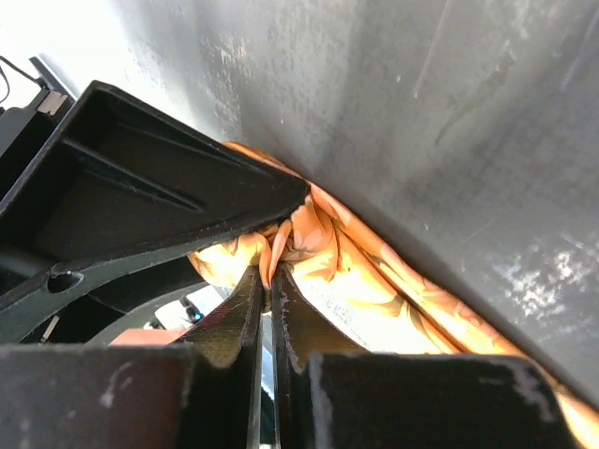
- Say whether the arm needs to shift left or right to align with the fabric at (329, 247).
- Right, as far as I can tell.
